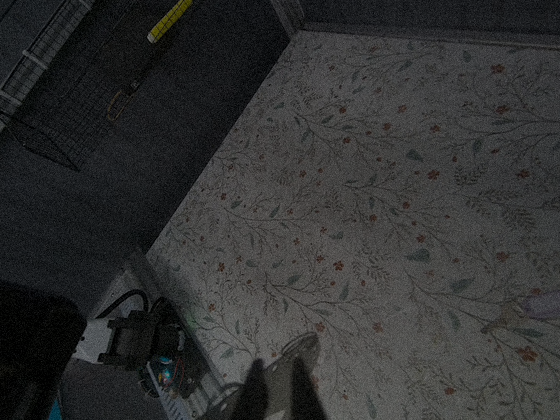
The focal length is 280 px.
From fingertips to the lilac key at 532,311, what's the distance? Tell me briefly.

I estimate 37.4 cm.

